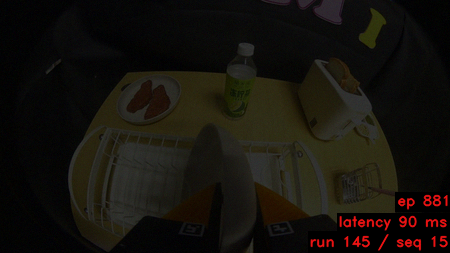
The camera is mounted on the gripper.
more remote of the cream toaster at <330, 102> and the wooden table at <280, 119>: wooden table
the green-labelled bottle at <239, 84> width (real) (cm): 5.7
